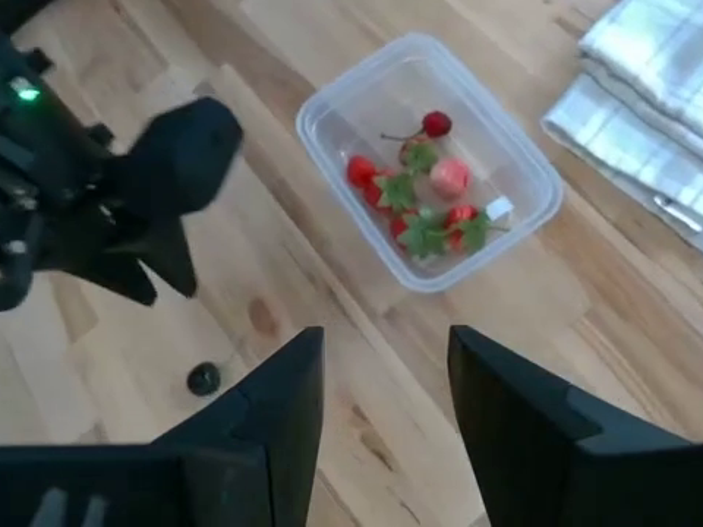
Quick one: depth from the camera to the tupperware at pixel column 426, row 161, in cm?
Approximately 37cm
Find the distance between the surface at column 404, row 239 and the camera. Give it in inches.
Approximately 14in
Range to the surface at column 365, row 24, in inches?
Approximately 17in
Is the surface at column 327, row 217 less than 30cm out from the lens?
Nope
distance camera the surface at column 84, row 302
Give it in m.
Approximately 0.41m
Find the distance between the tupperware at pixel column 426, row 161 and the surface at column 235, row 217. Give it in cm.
Approximately 17cm
